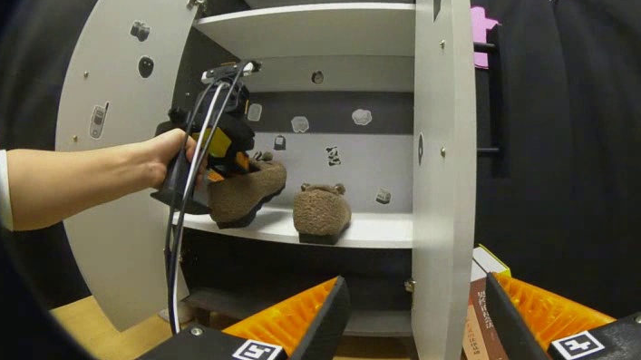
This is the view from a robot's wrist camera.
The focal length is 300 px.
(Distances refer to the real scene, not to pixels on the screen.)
Distance of pixel (531, 238) relative to pixel (347, 60)? Tell me briefly.
Answer: 83.0 cm
How far from the camera would you say pixel (396, 43) is? Tell me briefly.
Answer: Around 57.4 cm.
From the camera's viewpoint, is pixel (196, 72) closer in than pixel (576, 160)? (Y/N)
Answer: Y
Give an estimate of the distance between pixel (379, 226) and pixel (267, 42). Tell me briefly.
Answer: I'd say 52.7 cm.
I'm trying to figure out if pixel (347, 60) or pixel (379, 226) is closer to the camera. Which? Tell me briefly.
Answer: It's pixel (379, 226).
From where this photo was taken, how far away is pixel (267, 42)? Tell me briefly.
Answer: Depth: 60.6 cm.
How far does pixel (531, 238) lie from the point of view of this shot? Tell me briefly.
Answer: Somewhere near 71.4 cm.
